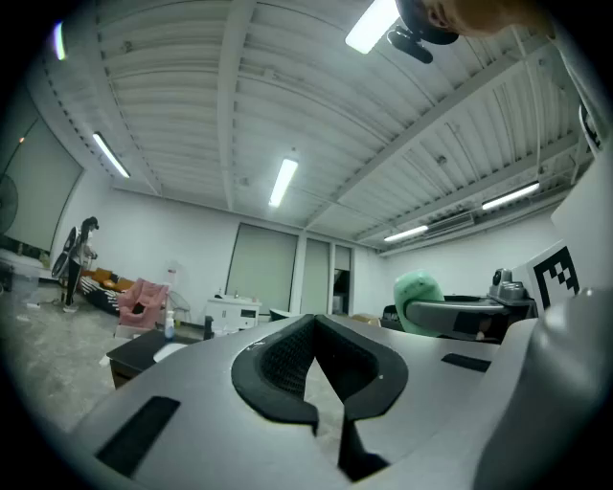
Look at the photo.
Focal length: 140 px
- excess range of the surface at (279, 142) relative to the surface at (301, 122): 0.3 m.
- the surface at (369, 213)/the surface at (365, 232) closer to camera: The surface at (369, 213).
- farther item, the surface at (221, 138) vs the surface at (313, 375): The surface at (313, 375).
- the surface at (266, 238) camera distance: 3.6 m.
